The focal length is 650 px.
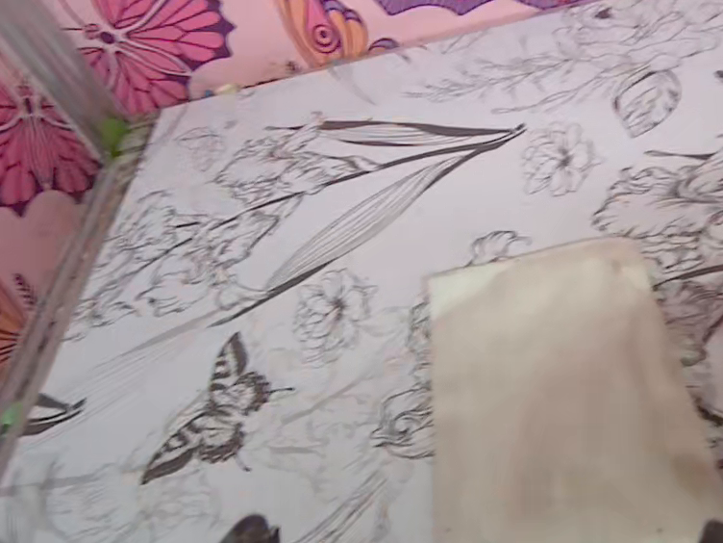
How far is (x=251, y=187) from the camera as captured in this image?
520 millimetres

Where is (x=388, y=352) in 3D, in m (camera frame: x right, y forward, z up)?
(0.018, 0.385, -0.042)

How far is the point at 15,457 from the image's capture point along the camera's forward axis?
0.450 m

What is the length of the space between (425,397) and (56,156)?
1.454ft

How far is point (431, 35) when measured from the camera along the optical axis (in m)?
0.584

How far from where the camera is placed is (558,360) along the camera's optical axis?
1.079 feet

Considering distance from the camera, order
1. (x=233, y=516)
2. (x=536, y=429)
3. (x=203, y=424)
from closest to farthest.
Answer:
(x=536, y=429) < (x=233, y=516) < (x=203, y=424)

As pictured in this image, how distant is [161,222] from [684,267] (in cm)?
38.4

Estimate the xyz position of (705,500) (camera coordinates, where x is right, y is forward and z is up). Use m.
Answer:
(0.147, 0.265, -0.091)

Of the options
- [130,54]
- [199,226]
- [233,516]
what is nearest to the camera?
[233,516]

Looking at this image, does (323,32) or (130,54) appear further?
(130,54)

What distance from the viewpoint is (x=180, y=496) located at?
1.268 ft

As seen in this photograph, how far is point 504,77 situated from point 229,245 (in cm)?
23.8

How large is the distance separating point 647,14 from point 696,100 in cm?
10.8

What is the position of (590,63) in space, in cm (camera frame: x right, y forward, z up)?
(17.5, 46.0, 14.9)

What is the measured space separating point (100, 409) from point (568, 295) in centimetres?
29.2

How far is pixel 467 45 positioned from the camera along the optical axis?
20.81 inches

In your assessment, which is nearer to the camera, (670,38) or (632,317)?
(632,317)

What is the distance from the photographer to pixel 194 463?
1.294 ft

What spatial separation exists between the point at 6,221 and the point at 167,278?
0.583ft

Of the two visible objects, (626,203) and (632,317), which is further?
(626,203)

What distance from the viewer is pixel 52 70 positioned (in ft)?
2.051

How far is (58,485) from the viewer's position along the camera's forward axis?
1.392 ft
